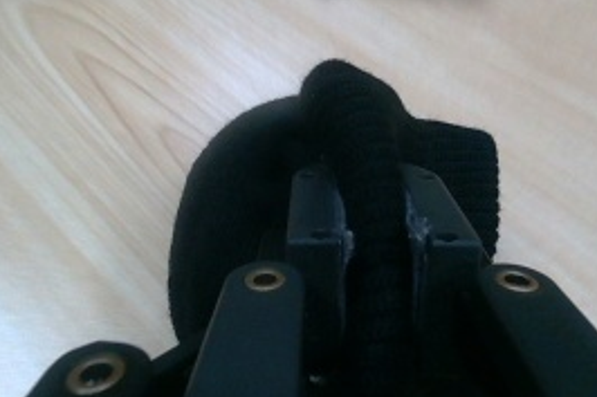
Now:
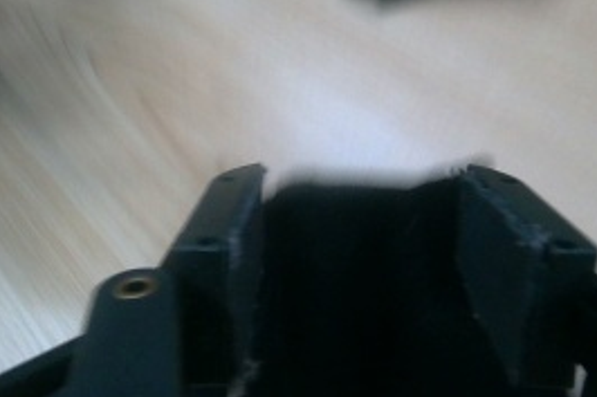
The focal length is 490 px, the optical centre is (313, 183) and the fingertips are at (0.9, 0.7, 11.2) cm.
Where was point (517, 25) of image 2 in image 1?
[450, 24]
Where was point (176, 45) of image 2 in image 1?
[121, 10]
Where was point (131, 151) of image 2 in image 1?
[71, 117]
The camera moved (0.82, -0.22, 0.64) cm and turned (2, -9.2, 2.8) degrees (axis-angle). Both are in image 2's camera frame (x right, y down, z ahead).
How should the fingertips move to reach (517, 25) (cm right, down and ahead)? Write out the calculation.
Match in image 1: (450, 24)
Lens distortion: small, but the parallax is too slight for a reliable depth
Depth by eye: about 19.3 cm
Right of the camera = (x - centre x) * depth / focal length = (517 - 313) * 19.3 / 490 = 8.0 cm
Down from the camera = (y - centre y) * depth / focal length = (25 - 183) * 19.3 / 490 = -6.2 cm
From the fingertips = (right, down, depth) - fingertips = (8.0, -6.2, 19.3) - (0.9, 0.7, 11.2) = (7.1, -6.9, 8.1) cm
Would closing now pinch that exact spot? no
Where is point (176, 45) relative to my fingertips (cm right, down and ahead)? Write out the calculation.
Match in image 1: (121, 10)
Lens distortion: small
Corrected for the turn = (121, 10) rotated by (-2, 9.2, -2.8) degrees = (201, 44)
Shift in x = 201 - 176 = 25 px
Pixels from centre = 201 - 313 = -112 px
Depth = (focal length * move right - pixels from centre * move ahead) / shift = (490 * 0.82 - (-112) * 0.64) / 25 = (401.8 - (-71.68)) / 25 = 473.48 / 25 = 18.9 cm
Right of the camera = (x - centre x) * depth / focal length = (176 - 313) * 18.9 / 490 = -5.3 cm
Down from the camera = (y - centre y) * depth / focal length = (45 - 183) * 18.9 / 490 = -5.3 cm
From the fingertips = (right, down, depth) - fingertips = (-5.3, -5.3, 18.9) - (0.9, 0.7, 11.2) = (-6.2, -6.0, 7.7) cm
Would closing now pinch that exact spot? no
